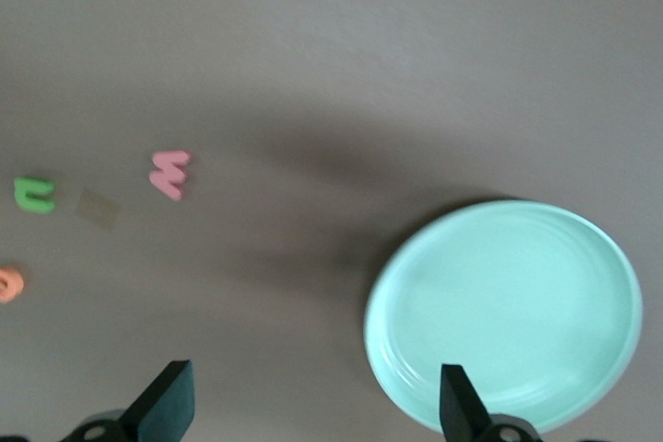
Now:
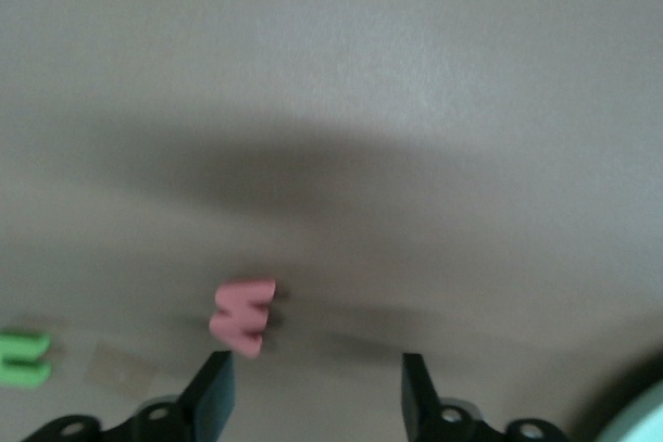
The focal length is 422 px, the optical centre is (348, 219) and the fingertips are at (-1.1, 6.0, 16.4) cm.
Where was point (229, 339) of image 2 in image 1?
[162, 187]
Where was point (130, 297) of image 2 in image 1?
[102, 159]
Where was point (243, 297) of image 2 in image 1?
[169, 160]
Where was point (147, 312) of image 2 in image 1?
[112, 169]
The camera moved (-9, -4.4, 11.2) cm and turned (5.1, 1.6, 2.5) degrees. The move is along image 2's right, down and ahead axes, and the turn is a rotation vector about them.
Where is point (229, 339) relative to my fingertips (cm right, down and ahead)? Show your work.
Same point in image 1: (162, 187)
Lens distortion: small
With the camera's turn undone = (162, 187) rotated by (-5.1, -1.6, -2.5) degrees = (148, 233)
Parallax in y = 233 − 339 = -106 px
Pixels from centre = 233 − 219 = 14 px
Depth = (focal length × move down − pixels from centre × move ahead) / parallax = (422 × (-4.4) − 14 × 11.2) / (-106) = (-1856.8 − 156.8) / (-106) = -2013.6 / (-106) = 19.0 cm
Right of the camera = (x − centre x) × depth / focal length = (229 − 348) × 19.0 / 422 = -5.4 cm
Down from the camera = (y − centre y) × depth / focal length = (339 − 219) × 19.0 / 422 = 5.4 cm
Offset = (right, down, depth) − fingertips = (-5.4, 5.4, 19.0) − (-1.1, 6.0, 16.4) = (-4.3, -0.6, 2.6) cm
Between the fingers? no
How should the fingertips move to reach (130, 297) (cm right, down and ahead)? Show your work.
Same point in image 1: (102, 159)
Lens distortion: small
With the camera's turn undone = (102, 159) rotated by (-5.1, -1.6, -2.5) degrees = (86, 207)
Parallax in y = 207 − 297 = -90 px
Pixels from centre = 207 − 219 = -12 px
Depth = (focal length × move down − pixels from centre × move ahead) / parallax = (422 × (-4.4) − (-12) × 11.2) / (-90) = (-1856.8 − (-134.4)) / (-90) = -1722.4 / (-90) = 19.1 cm
Right of the camera = (x − centre x) × depth / focal length = (130 − 348) × 19.1 / 422 = -9.9 cm
Down from the camera = (y − centre y) × depth / focal length = (297 − 219) × 19.1 / 422 = 3.5 cm
Offset = (right, down, depth) − fingertips = (-9.9, 3.5, 19.1) − (-1.1, 6.0, 16.4) = (-8.8, -2.5, 2.7) cm
Between the fingers? no
